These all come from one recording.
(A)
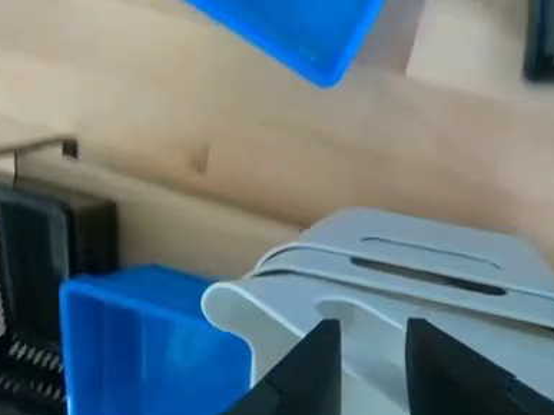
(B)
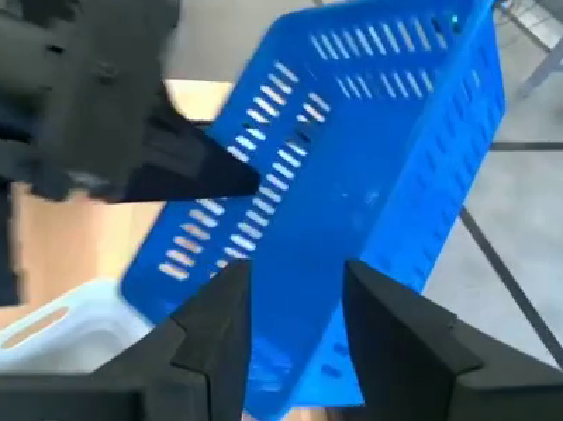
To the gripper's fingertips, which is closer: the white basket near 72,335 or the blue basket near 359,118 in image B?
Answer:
the blue basket
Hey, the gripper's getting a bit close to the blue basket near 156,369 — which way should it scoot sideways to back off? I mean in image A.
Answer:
right
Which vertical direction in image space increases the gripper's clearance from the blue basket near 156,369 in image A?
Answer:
up
